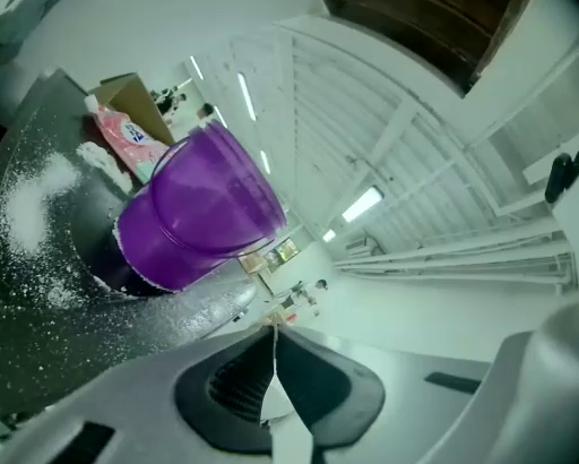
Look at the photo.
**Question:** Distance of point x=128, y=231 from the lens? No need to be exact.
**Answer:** 13 centimeters

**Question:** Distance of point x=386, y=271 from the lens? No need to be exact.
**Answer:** 311 centimeters

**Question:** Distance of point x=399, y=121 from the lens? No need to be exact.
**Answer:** 125 centimeters

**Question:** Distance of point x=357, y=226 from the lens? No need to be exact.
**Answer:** 339 centimeters

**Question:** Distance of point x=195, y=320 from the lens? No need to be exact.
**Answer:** 17 centimeters

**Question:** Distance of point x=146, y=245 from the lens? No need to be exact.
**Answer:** 13 centimeters

